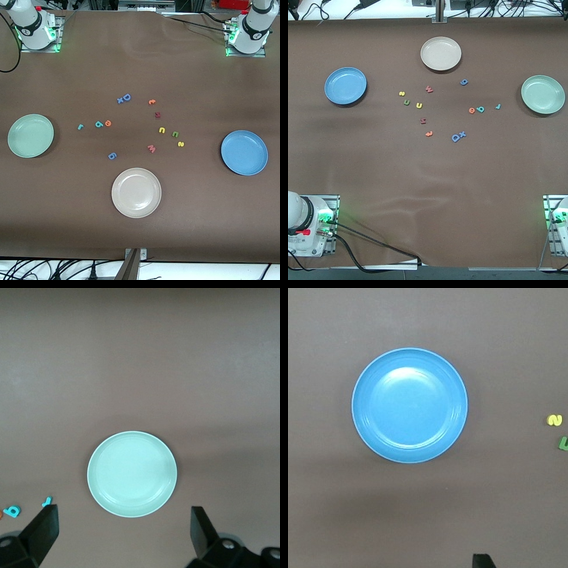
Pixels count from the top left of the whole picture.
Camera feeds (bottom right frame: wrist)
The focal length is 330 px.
Q: Ignore everything else; how wide is the blue plate at 410,405?
A: 0.200 meters
Q: How far does the blue plate at 410,405 lie from the point of view of this shot?
A: 0.589 meters
